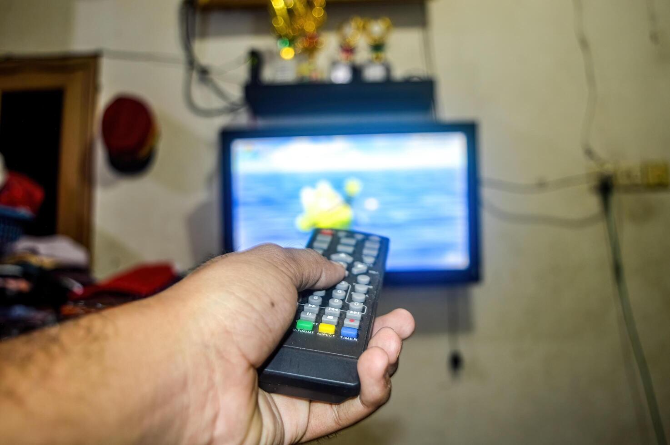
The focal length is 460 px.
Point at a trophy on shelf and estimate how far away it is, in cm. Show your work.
Location: (347, 51)
Edges: (340, 83), (354, 15)
Span in the image = √((354 - 340)² + (83 - 15)²) = 69 px
True span ≈ 20.8 cm
Depth = focal length · true span / span in the image = 460 · 20.8 / 69 = 138.7 cm
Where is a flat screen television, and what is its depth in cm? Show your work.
Location: (360, 190)
Edges: (223, 172), (476, 207)
Span in the image = √((476 - 223)² + (207 - 172)²) = 255 px
True span ≈ 72.6 cm
Depth = focal length · true span / span in the image = 460 · 72.6 / 255 = 131.0 cm
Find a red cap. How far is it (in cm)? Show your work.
Location: (128, 132)
Edges: (127, 96), (131, 170)
Span in the image = √((131 - 127)² + (170 - 96)²) = 74 px
True span ≈ 22.9 cm
Depth = focal length · true span / span in the image = 460 · 22.9 / 74 = 142.4 cm
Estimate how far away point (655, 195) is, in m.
1.431
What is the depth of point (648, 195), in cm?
143.1
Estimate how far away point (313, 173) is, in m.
1.320
